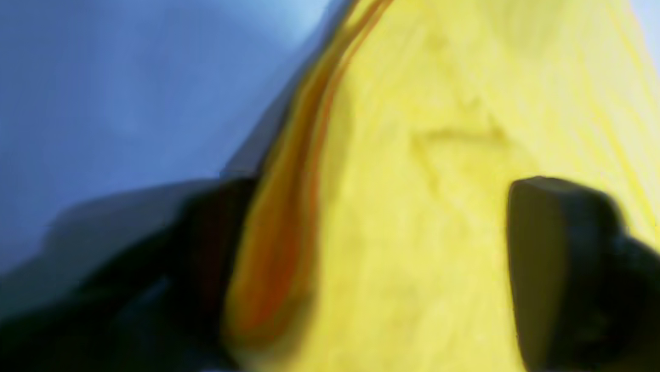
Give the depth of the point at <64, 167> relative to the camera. approximately 3.3 in
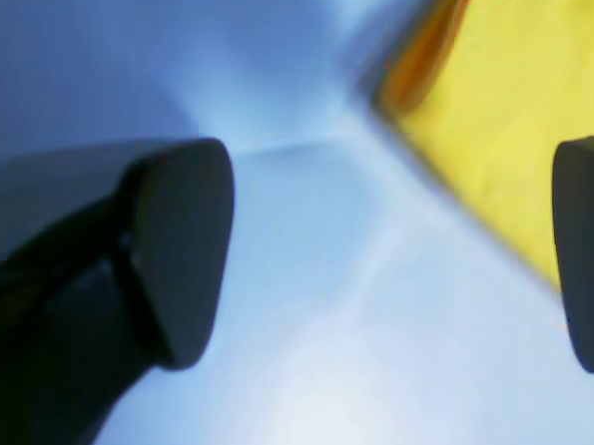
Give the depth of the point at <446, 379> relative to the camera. approximately 6.1 in
